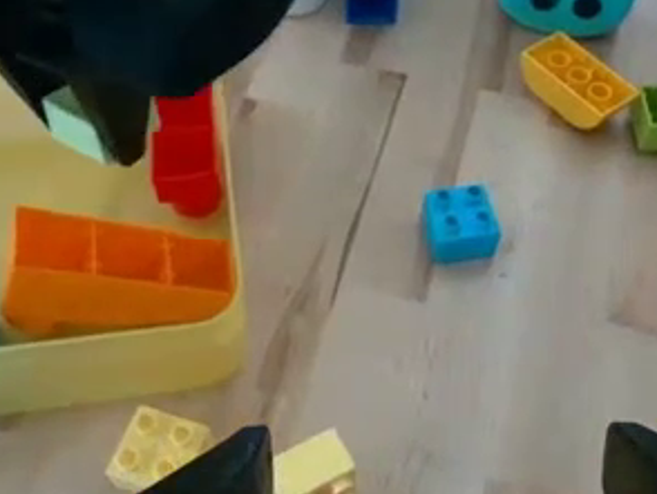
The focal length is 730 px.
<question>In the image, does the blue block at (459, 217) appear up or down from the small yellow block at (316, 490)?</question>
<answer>up</answer>
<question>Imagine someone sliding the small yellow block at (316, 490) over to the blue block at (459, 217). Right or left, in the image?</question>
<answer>right</answer>
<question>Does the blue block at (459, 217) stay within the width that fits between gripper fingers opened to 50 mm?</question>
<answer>yep</answer>
